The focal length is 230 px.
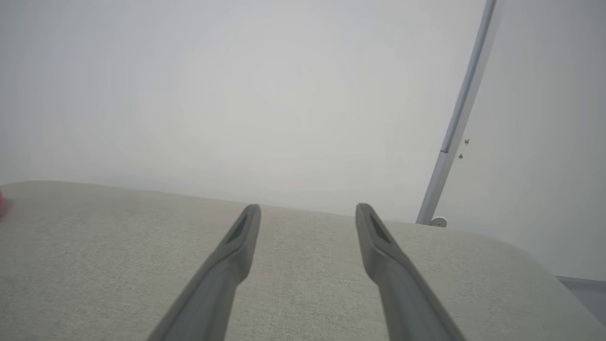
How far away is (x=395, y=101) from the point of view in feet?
1.636

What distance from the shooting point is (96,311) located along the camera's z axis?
227mm

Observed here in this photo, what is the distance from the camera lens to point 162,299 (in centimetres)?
24.6

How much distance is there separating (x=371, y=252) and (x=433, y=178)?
1.909 feet

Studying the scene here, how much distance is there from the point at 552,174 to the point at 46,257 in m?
1.004

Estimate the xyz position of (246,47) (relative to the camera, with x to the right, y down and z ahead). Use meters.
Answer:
(-0.113, -0.256, 0.483)

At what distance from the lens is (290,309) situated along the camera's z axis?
0.809 ft

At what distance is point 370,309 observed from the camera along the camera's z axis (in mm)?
252

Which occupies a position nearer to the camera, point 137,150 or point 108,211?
point 108,211

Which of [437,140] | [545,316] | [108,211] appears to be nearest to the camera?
[545,316]

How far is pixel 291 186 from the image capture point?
59.3cm

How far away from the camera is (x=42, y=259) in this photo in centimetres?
27.9

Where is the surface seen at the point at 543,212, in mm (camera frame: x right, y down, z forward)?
(651, 113, 602)

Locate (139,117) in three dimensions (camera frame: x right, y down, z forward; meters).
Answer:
(-0.386, -0.129, 0.554)

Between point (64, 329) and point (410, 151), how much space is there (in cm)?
61.0

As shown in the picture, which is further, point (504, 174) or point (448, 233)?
point (504, 174)

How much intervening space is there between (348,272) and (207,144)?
439 millimetres

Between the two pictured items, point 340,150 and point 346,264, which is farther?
point 340,150

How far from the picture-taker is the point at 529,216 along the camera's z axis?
611 mm

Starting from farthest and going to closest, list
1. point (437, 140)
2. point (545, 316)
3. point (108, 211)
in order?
point (437, 140), point (108, 211), point (545, 316)

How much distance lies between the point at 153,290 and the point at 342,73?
1.565 feet

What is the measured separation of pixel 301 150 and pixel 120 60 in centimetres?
45.0

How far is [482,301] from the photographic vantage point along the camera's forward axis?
0.273 meters
